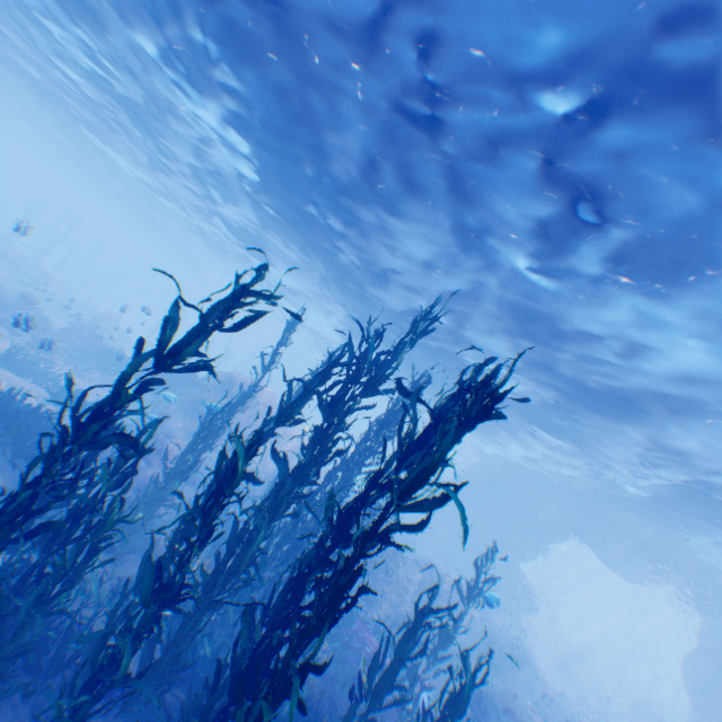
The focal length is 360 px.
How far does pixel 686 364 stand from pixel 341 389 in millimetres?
9415

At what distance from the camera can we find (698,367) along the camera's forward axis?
930 centimetres

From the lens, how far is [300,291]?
27.9 meters

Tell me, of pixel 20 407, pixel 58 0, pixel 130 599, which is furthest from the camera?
pixel 58 0

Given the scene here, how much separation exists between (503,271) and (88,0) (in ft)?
53.8

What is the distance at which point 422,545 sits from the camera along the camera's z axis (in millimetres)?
28219

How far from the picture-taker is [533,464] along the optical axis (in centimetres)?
2939

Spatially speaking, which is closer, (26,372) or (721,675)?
(26,372)

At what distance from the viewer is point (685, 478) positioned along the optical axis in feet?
49.5

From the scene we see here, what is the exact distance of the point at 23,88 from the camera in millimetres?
27078

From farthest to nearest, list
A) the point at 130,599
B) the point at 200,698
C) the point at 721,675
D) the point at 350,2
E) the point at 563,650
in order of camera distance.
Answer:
the point at 563,650 > the point at 721,675 > the point at 130,599 > the point at 350,2 > the point at 200,698

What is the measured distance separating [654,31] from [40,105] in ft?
133

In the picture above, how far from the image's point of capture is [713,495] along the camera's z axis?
48.6 ft

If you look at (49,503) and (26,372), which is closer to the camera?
(49,503)

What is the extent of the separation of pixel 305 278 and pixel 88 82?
47.2 ft

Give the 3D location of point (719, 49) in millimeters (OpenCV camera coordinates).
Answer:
(4500, -3919, 4535)

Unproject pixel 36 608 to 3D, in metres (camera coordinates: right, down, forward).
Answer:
(-4.29, 3.27, 4.77)

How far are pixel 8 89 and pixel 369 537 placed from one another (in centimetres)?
4678

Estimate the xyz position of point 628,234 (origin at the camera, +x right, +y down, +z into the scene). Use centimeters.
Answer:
(547, -259, 738)

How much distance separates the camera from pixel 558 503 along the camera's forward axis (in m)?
28.9

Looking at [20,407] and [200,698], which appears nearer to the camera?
[200,698]

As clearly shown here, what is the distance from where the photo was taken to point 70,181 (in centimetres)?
5847

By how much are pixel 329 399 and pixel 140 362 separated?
307cm
